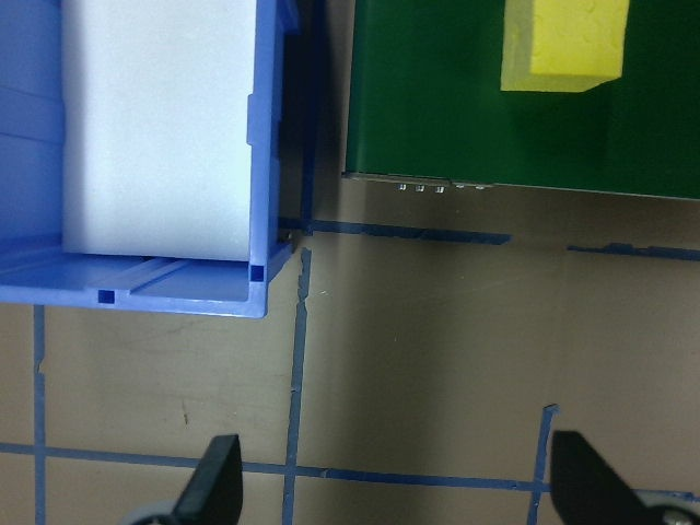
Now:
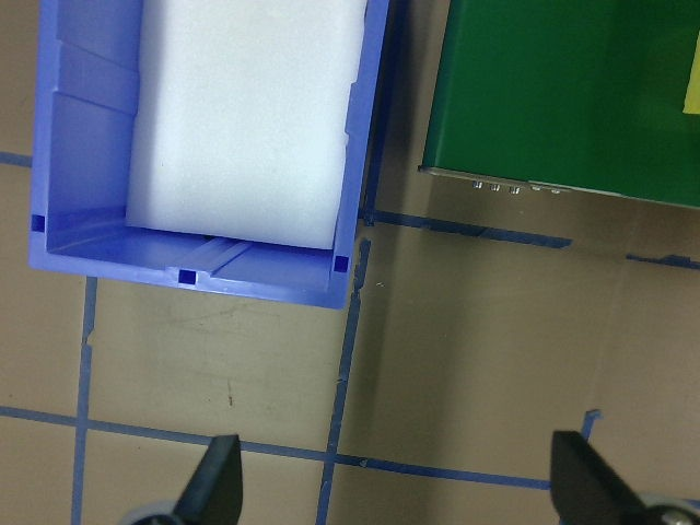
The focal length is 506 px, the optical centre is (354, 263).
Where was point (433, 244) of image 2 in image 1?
[373, 249]
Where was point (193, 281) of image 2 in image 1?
[112, 300]
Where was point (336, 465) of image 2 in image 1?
[297, 477]
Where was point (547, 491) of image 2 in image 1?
[514, 491]
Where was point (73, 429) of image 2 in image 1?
[32, 457]
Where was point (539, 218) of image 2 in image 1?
[476, 215]
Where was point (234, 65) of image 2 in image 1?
[156, 87]
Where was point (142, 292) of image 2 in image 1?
[90, 317]
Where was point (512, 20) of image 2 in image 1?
[417, 22]
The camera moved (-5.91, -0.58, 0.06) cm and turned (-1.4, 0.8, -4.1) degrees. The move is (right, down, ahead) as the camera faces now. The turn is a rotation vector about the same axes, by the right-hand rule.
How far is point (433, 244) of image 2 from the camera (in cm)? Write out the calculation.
Match in image 1: (373, 249)
Lens distortion: small
With the camera's turn undone = (373, 249) rotated by (1.4, -0.8, 4.1) degrees = (367, 238)
Disparity in x = 367 - 433 = -66 px
Pixels from centre = 367 - 354 = 13 px
Depth = (focal length · move right - pixels from centre · move ahead) / disparity = (506 · (-5.91) - 13 · 0.06) / (-66) = (-2990.46 - 0.78) / (-66) = -2991.24 / (-66) = 45.3 cm
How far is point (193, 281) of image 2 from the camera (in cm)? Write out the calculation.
Match in image 1: (112, 300)
Lens distortion: small
With the camera's turn undone = (112, 300) rotated by (1.4, -0.8, 4.1) degrees = (102, 270)
Disparity in x = 102 - 193 = -91 px
Pixels from centre = 102 - 354 = -252 px
Depth = (focal length · move right - pixels from centre · move ahead) / disparity = (506 · (-5.91) - (-252) · 0.06) / (-91) = (-2990.46 - (-15.12)) / (-91) = -2975.34 / (-91) = 32.7 cm
